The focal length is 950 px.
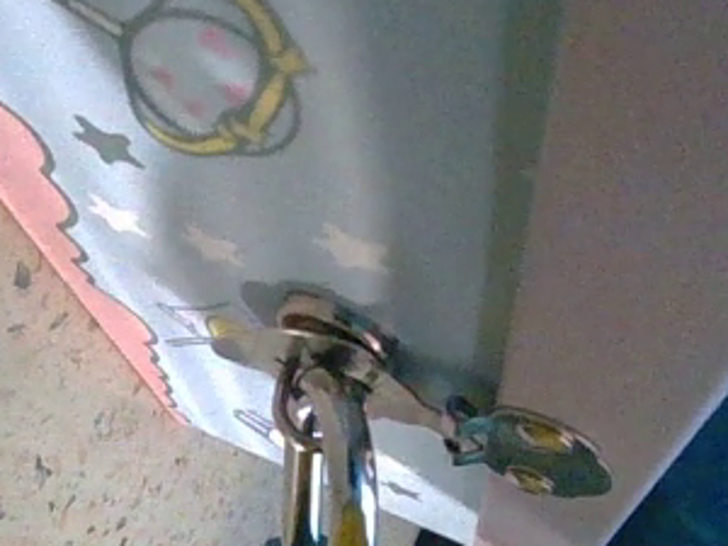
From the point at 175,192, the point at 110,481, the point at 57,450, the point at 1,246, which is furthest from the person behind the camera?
the point at 110,481

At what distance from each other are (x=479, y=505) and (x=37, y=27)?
81mm

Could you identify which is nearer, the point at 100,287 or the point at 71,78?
the point at 71,78

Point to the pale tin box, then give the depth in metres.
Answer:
(202, 3), 0.057 metres

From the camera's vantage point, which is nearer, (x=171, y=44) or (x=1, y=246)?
(x=171, y=44)

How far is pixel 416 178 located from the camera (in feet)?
0.210

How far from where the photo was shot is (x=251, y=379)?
0.402ft

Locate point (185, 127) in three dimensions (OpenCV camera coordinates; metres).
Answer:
(-0.014, -0.011, 0.071)

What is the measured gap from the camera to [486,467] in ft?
0.341

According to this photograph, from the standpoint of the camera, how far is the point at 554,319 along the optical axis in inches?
2.71

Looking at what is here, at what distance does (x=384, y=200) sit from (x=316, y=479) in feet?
0.118

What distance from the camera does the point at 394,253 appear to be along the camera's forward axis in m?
0.074

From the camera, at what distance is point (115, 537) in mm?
166

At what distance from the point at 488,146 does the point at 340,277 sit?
0.086 feet

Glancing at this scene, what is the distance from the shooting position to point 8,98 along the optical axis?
0.079m

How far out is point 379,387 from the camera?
9.7 centimetres

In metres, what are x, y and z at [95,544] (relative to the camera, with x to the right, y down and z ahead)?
(-0.046, 0.047, 0.159)

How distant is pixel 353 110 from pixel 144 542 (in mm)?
141
